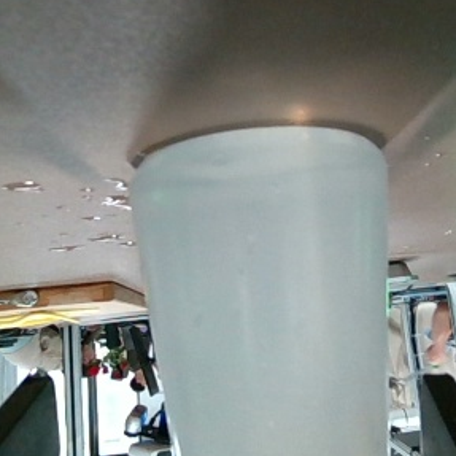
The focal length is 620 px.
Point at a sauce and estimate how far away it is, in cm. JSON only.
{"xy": [264, 331], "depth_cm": 14.0}
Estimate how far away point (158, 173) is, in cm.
15.4
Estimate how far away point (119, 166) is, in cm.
17.0
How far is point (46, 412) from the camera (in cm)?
14.3
